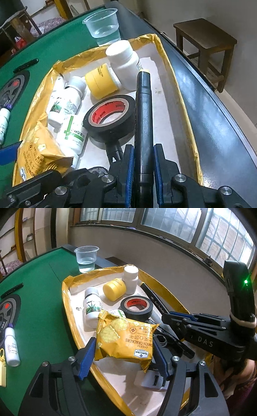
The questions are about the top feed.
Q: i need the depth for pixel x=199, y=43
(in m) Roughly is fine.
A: 0.71
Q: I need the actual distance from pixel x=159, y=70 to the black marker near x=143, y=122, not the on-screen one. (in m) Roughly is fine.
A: 0.11
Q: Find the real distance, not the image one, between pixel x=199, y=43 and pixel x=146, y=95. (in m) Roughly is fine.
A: 0.74
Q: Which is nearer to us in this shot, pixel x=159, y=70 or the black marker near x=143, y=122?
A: black marker near x=143, y=122
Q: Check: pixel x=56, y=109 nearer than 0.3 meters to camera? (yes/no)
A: Yes.
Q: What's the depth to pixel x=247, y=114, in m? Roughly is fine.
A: 0.82
